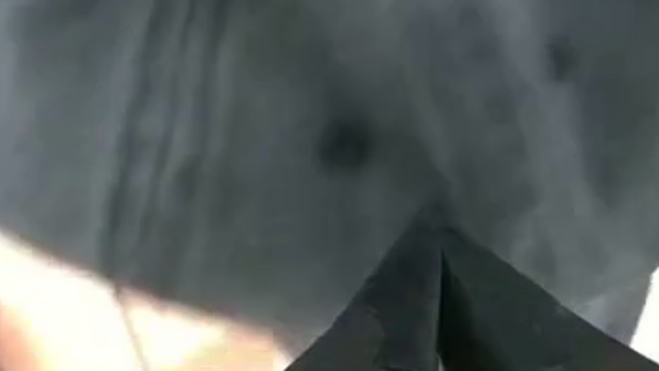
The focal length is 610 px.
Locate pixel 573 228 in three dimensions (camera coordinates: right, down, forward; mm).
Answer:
(62, 11, 151)

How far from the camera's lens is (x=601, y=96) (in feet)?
0.478

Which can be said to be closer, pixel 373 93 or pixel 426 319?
pixel 426 319

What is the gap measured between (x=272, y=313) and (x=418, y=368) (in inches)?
3.98

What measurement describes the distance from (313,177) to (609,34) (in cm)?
8.1

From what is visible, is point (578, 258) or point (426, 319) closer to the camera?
point (426, 319)

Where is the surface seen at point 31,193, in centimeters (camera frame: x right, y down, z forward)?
(-7.8, 0.2, 16.5)

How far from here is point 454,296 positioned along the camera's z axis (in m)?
0.082

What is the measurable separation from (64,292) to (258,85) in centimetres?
13.2

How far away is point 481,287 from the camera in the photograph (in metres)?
0.079

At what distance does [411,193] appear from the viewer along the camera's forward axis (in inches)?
5.95

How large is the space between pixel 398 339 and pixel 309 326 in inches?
3.70

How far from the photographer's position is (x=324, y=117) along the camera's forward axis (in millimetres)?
151

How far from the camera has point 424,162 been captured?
15.0 cm

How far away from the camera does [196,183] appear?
6.19 inches

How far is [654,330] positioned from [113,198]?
19.0 centimetres

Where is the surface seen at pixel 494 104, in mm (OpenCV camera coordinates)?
(40, -20, 146)

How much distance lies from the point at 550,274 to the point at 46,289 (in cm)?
18.2

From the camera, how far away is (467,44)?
14.3 centimetres

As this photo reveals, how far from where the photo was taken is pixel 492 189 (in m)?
0.149
